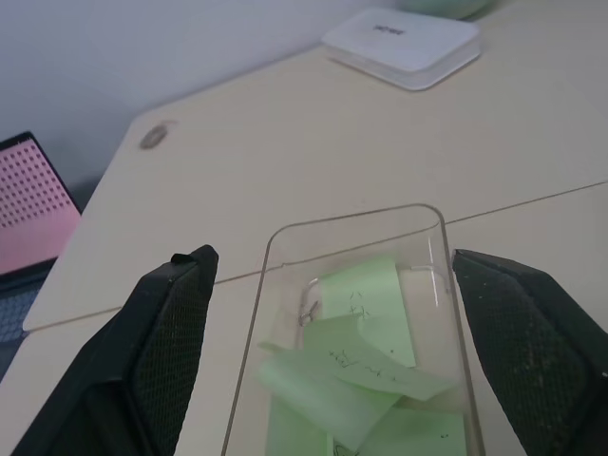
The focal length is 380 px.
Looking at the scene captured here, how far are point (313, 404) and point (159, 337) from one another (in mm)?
117

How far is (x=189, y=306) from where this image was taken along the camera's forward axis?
0.268ft

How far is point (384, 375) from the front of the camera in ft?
0.599

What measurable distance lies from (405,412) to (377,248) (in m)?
0.108

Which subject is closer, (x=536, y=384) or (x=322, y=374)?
(x=536, y=384)

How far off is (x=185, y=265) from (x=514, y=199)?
0.232m

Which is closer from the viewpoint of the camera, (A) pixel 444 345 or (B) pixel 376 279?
(A) pixel 444 345

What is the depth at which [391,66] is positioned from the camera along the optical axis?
1.235 feet

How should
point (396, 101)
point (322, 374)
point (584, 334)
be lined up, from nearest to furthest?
1. point (584, 334)
2. point (322, 374)
3. point (396, 101)

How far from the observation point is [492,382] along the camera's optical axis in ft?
0.279

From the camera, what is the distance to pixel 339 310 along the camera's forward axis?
0.769 feet

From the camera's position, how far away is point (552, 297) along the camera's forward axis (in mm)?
68

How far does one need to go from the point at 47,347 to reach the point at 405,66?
1.374ft

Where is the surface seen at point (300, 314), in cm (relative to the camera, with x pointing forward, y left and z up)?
(24.3, 0.4, -5.2)

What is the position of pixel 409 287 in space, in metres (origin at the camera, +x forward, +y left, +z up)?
(0.231, -0.064, -0.033)

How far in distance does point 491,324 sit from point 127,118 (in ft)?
2.139

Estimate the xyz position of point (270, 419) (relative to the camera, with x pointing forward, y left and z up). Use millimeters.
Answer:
(172, 17, -86)

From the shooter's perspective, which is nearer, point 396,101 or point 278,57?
point 396,101

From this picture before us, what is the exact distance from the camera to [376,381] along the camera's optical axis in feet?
0.576

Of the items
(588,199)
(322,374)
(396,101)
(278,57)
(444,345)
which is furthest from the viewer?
(278,57)

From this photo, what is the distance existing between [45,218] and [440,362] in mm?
650

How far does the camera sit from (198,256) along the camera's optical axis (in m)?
0.096

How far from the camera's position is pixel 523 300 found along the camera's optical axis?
7.0cm
